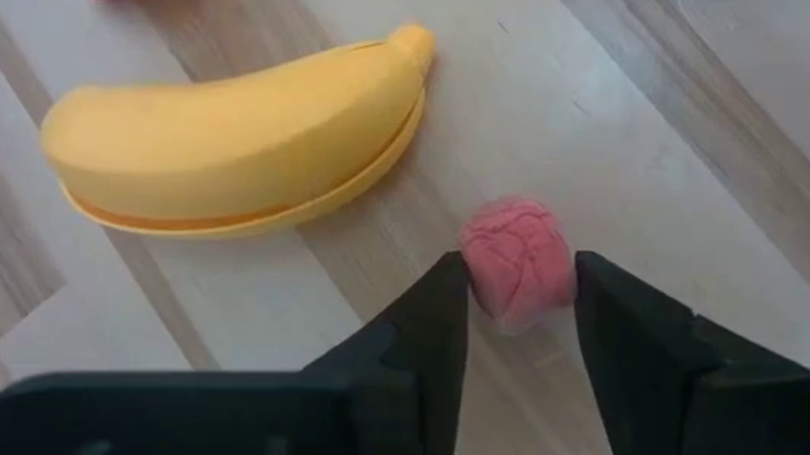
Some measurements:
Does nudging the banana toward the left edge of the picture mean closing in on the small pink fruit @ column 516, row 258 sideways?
no
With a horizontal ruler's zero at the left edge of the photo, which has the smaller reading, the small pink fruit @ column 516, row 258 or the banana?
the banana
